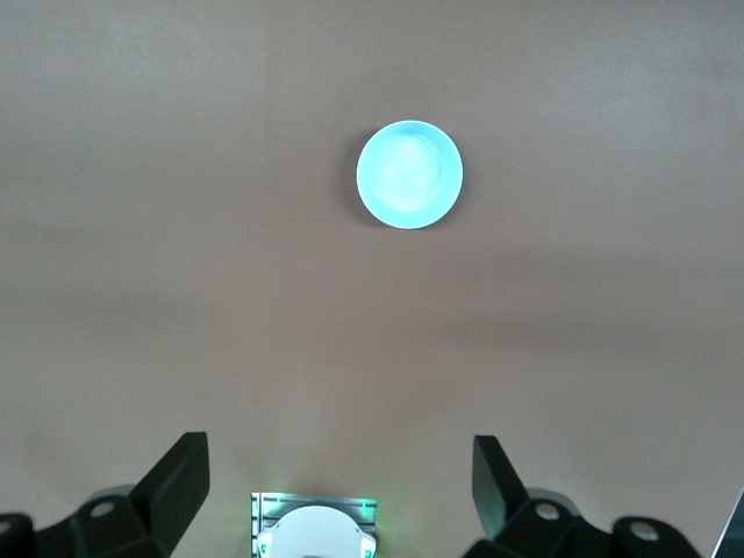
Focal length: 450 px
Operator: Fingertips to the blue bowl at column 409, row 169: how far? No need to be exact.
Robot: 17 inches
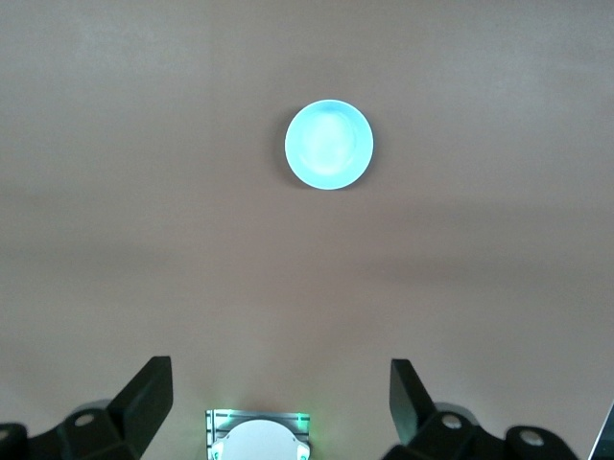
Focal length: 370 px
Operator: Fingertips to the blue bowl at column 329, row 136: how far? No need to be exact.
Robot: 17 inches
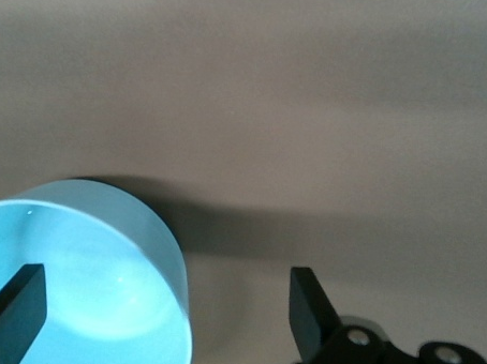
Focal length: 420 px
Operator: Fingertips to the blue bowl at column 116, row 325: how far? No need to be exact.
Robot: 3 inches
